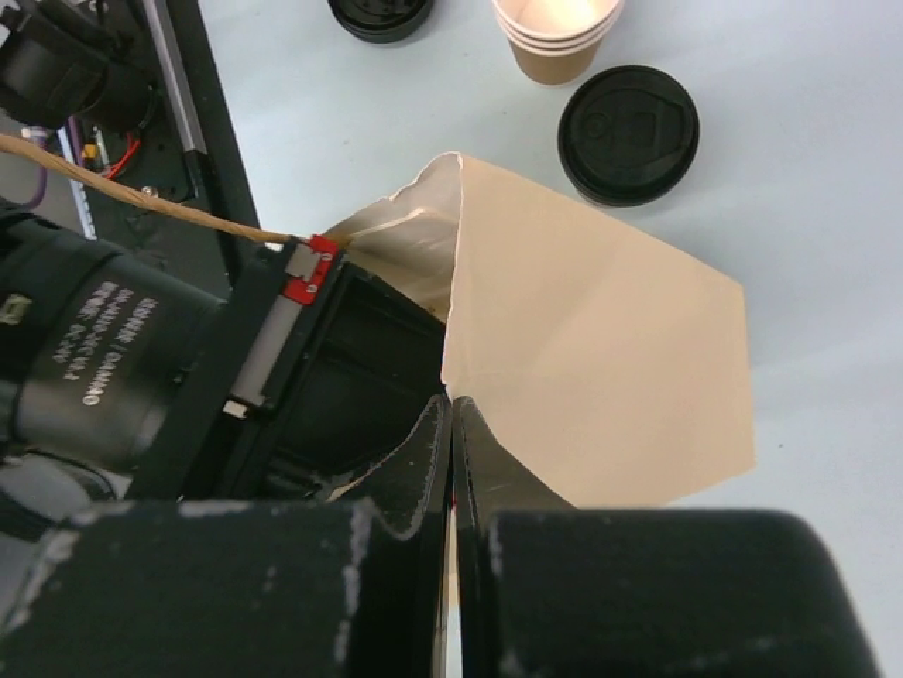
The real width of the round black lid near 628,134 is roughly 0.09 m.
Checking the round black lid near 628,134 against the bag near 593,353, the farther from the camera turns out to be the round black lid.
